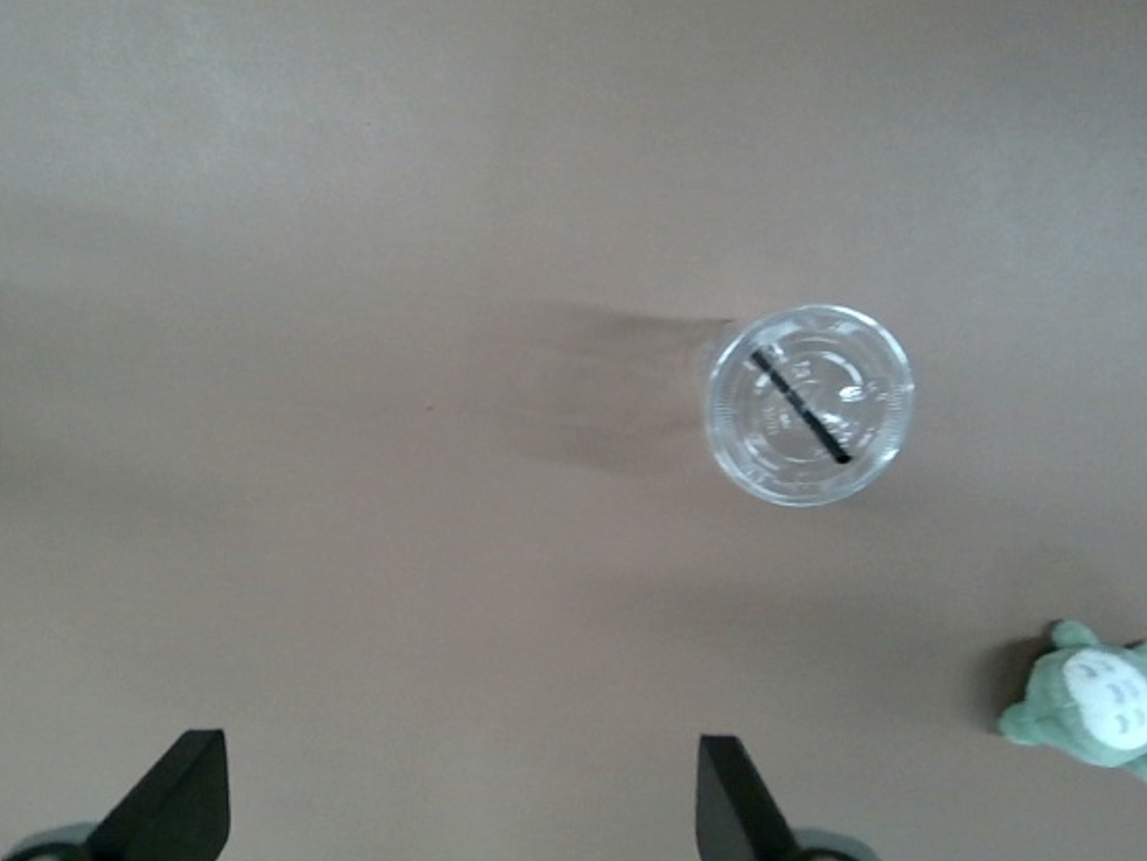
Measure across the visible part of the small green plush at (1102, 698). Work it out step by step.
Physical span ≈ 7.7 cm
Opposite edges: (1085, 759), (1118, 647)
Apparent span = √((1118 − 1085)² + (759 − 647)²) = 117 px
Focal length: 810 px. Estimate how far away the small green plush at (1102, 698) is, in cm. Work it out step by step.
Distance from the camera = focal length × physical span / apparent span = 810 × 7.7 / 117 = 53.3 cm
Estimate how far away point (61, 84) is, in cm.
48.7
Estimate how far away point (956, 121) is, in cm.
48.2
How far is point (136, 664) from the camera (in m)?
0.584
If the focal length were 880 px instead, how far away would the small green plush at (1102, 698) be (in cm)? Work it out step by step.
Distance from the camera = focal length × physical span / apparent span = 880 × 7.7 / 117 = 57.9 cm
